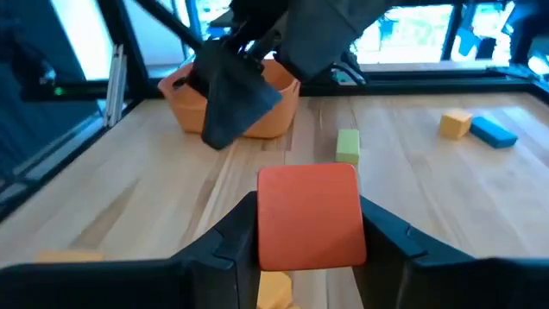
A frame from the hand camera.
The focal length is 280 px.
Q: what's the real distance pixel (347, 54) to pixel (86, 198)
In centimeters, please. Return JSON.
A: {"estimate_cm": 50.1}
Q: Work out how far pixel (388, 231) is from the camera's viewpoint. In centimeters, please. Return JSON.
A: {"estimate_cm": 7.1}
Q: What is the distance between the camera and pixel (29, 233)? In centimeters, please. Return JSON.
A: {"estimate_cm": 30.4}
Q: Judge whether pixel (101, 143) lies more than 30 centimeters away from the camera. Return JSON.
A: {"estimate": true}
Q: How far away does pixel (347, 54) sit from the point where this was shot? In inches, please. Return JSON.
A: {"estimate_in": 22.0}
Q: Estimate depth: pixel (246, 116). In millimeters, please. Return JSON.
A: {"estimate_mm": 168}
